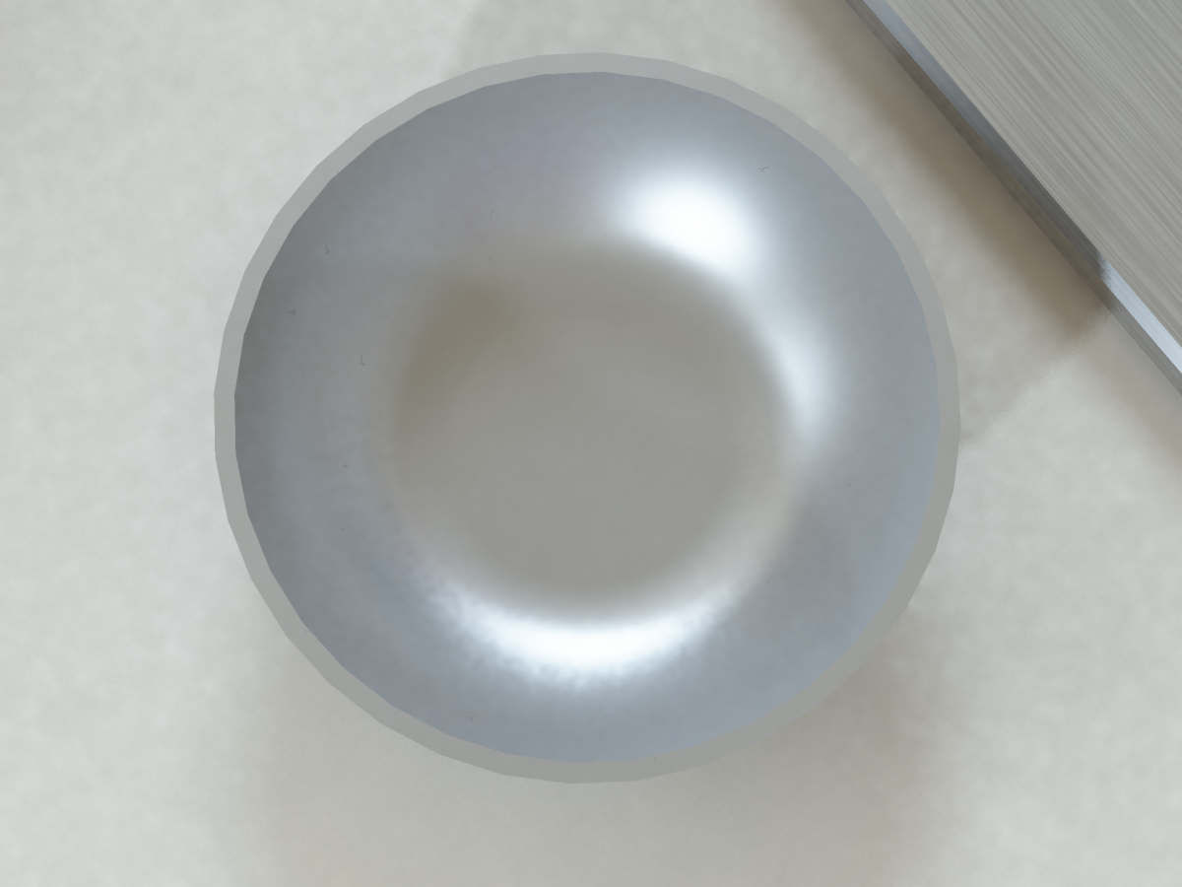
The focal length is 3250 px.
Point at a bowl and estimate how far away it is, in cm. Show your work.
Position in the image: (586, 418)
Edge pixels: (255, 252), (918, 584)
Apparent size = sqrt((918 - 255)^2 + (584 - 252)^2) = 741 px
Real size ≈ 10.8 cm
Distance from the camera = focal length * real size / apparent size = 3250 * 10.8 / 741 = 47.4 cm
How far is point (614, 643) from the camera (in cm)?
48.9
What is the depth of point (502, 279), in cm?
50.1
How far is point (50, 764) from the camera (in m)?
0.49
